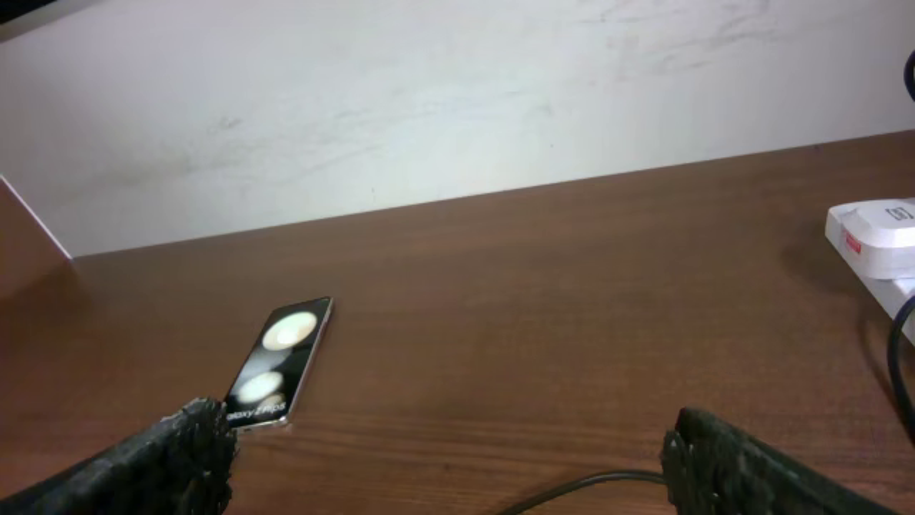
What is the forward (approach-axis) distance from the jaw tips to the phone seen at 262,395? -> about 22.7 cm
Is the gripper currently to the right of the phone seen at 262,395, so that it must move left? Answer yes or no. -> yes
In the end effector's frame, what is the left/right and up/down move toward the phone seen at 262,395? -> left by 16.0 cm, down by 19.2 cm
